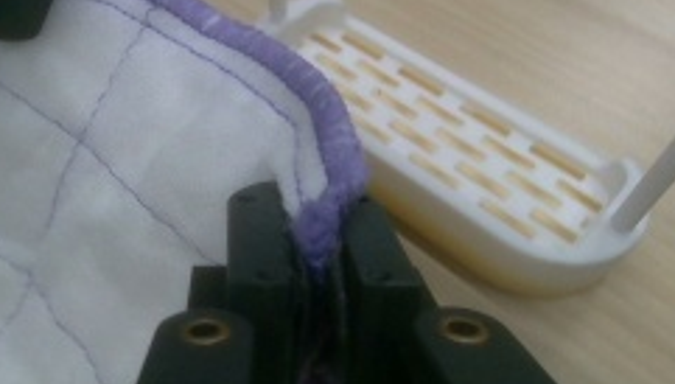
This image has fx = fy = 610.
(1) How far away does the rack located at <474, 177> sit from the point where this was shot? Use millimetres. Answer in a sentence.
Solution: The estimated depth of the rack located at <474, 177> from the camera is 240 mm.
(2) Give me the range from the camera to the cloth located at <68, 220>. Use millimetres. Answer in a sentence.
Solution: From the viewpoint of this photo, the cloth located at <68, 220> is 130 mm away.
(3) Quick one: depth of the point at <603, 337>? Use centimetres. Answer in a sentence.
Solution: The point at <603, 337> lies at roughly 22.2 cm from the camera.
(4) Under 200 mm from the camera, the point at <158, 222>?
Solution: Yes
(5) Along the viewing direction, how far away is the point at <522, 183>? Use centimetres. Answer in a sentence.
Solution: The camera is separated from the point at <522, 183> by 24.1 cm.
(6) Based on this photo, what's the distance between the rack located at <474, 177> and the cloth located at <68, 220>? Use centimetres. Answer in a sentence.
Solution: The vector from the rack located at <474, 177> to the cloth located at <68, 220> has a length of 15.7 cm.
